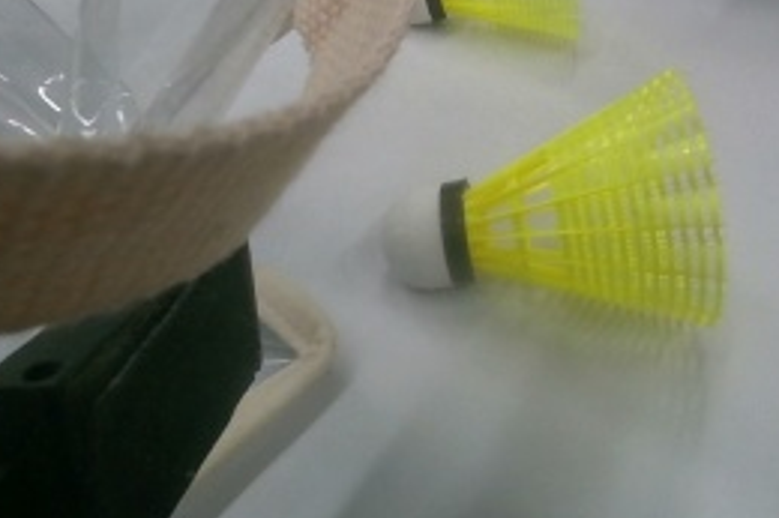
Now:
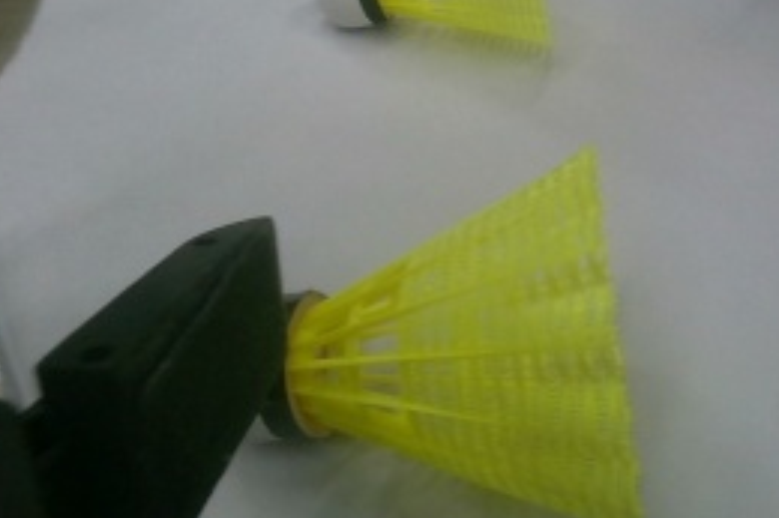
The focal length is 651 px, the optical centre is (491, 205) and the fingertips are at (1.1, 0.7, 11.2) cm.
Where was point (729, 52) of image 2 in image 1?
[713, 46]
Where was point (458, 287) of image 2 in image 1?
[598, 149]
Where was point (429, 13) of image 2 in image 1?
[481, 12]
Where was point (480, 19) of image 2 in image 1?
[525, 16]
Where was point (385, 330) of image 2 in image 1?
[542, 186]
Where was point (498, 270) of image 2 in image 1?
[627, 136]
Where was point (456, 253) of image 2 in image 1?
[584, 135]
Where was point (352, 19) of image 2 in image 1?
[418, 17]
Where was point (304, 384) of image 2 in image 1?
[476, 236]
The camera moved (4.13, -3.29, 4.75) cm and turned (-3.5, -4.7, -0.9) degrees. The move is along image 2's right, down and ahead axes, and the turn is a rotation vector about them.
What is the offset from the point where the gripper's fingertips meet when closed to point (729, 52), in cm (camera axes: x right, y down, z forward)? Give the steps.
In image 1: (713, 46)
Lens distortion: small
With the camera's turn undone = (713, 46) rotated by (3.5, 4.7, 0.9) degrees = (782, 1)
Parallax in x = 782 - 729 = 53 px
Pixels from centre = 782 - 491 = 291 px
Depth = (focal length · move right - pixels from centre · move ahead) / parallax = (651 · 4.13 - 291 · 4.75) / 53 = (2688.63 - 1382.25) / 53 = 1306.38 / 53 = 24.6 cm
Right of the camera = (x - centre x) · depth / focal length = (729 - 491) · 24.6 / 651 = 9.0 cm
Down from the camera = (y - centre y) · depth / focal length = (52 - 205) · 24.6 / 651 = -5.8 cm
From the fingertips = (right, down, depth) - fingertips = (9.0, -5.8, 24.6) - (1.1, 0.7, 11.2) = (7.9, -6.5, 13.4) cm
Between the fingers? no
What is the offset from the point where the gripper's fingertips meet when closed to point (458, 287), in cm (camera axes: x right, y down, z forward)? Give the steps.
In image 1: (598, 149)
Lens distortion: small
With the camera's turn undone = (598, 149) rotated by (3.5, 4.7, 0.9) degrees = (656, 109)
Parallax in x = 656 - 458 = 198 px
Pixels from centre = 656 - 491 = 165 px
Depth = (focal length · move right - pixels from centre · move ahead) / parallax = (651 · 4.13 - 165 · 4.75) / 198 = (2688.63 - 783.75) / 198 = 1904.88 / 198 = 9.6 cm
Right of the camera = (x - centre x) · depth / focal length = (458 - 491) · 9.6 / 651 = -0.5 cm
Down from the camera = (y - centre y) · depth / focal length = (287 - 205) · 9.6 / 651 = 1.2 cm
From the fingertips = (right, down, depth) - fingertips = (-0.5, 1.2, 9.6) - (1.1, 0.7, 11.2) = (-1.6, 0.5, -1.6) cm
Between the fingers? yes
